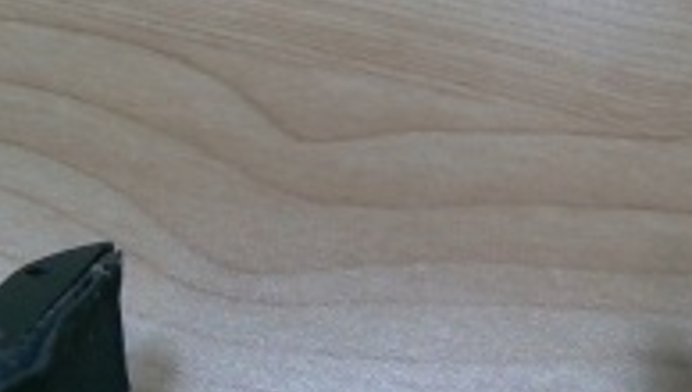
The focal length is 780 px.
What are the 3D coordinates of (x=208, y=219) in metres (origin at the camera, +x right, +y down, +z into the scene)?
(-0.022, 0.004, 0.122)

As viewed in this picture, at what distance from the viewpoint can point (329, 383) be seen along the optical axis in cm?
10.8

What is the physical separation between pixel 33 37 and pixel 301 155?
55 millimetres

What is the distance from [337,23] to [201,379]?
7.0cm

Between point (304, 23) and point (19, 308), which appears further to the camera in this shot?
point (304, 23)

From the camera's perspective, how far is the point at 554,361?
11.0 cm

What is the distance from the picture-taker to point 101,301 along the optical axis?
0.084 metres

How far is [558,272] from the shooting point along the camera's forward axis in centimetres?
11.7

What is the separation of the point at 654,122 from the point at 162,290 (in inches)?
3.39

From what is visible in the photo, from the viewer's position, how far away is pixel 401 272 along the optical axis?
117 millimetres

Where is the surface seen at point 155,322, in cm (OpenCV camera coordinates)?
(-2.8, 1.9, 11.3)

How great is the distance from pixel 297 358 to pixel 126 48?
6.7 centimetres

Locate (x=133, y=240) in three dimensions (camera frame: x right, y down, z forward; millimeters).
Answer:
(-33, 7, 120)

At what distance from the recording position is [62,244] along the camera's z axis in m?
0.120

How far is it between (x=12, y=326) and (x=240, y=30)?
83mm

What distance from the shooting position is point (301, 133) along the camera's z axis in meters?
0.131

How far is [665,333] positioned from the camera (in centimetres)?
11.2

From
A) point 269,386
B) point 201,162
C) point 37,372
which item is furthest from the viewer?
point 201,162

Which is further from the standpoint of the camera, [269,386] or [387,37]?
[387,37]

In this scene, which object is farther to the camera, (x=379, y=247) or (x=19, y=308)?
(x=379, y=247)

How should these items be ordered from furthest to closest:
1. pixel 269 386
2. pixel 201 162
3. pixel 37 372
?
pixel 201 162
pixel 269 386
pixel 37 372

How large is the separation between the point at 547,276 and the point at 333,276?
0.032 m

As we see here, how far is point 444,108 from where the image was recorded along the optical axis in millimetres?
134
